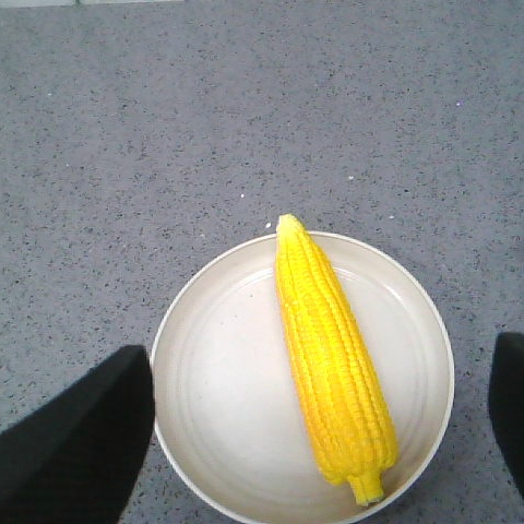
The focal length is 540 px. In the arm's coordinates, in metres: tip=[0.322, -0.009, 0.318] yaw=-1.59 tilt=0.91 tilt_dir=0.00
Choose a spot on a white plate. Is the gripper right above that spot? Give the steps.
White plate: at (229, 423)
Spot straight below the gripper: (322, 489)
Offset right in the picture ≈ -0.059 m
Offset up in the picture ≈ 0.040 m
Picture right, in the arm's axes = (cos(yaw), sin(yaw)) = (cos(-1.59), sin(-1.59)) = (-0.019, -1.000)
Picture up, in the arm's axes = (-sin(yaw), cos(yaw)) = (1.000, -0.019)
Move = offset right * picture right + offset up * picture up = -0.059 * (-0.019, -1.000) + 0.040 * (1.000, -0.019) = (0.041, 0.058) m
Goal = tip + move = (0.322, -0.009) + (0.041, 0.058) = (0.363, 0.049) m
Length of the move = sqrt(0.041^2 + 0.058^2) = 0.071 m
Lined up (within 0.02 m)? 0.071 >= 0.02, so no
